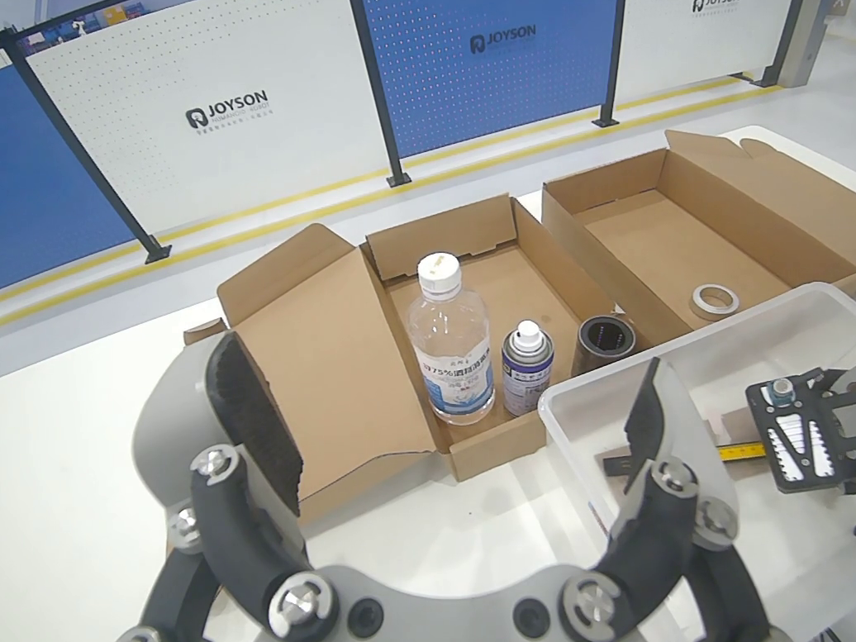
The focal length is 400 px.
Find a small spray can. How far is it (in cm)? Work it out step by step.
Location: (527, 347)
Opposite edges: (502, 368), (551, 368)
Span in pixels = 551 - 502 = 49 px
Real span: about 4.1 cm
Depth = focal length * real span / span in pixels = 400 * 4.1 / 49 = 33.5 cm
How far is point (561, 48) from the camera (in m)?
2.206
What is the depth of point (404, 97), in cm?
215.2
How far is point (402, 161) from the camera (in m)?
2.443
